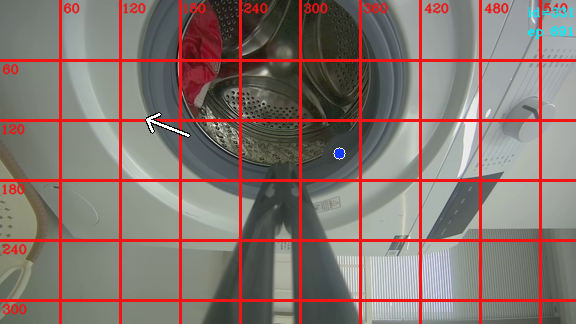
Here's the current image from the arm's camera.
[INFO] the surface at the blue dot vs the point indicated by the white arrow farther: the surface at the blue dot
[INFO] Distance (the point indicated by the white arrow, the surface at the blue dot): 30 cm
